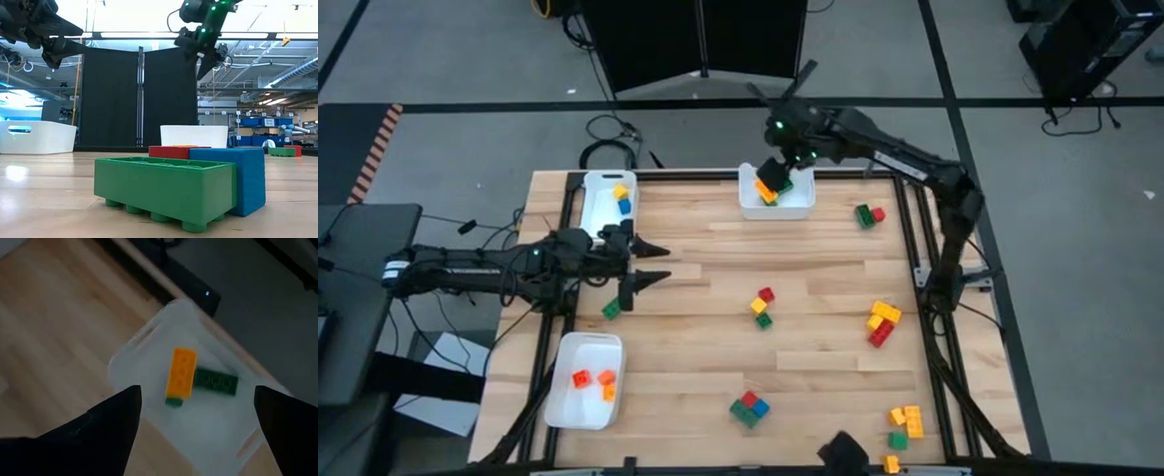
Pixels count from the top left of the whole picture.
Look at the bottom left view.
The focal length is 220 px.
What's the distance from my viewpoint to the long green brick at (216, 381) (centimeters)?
30.8cm
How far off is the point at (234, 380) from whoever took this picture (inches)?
12.0in
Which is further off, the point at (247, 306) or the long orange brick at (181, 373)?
the point at (247, 306)
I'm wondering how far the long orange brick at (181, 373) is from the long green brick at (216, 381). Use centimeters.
6.3cm
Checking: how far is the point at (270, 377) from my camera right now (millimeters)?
281mm
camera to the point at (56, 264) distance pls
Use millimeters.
380mm
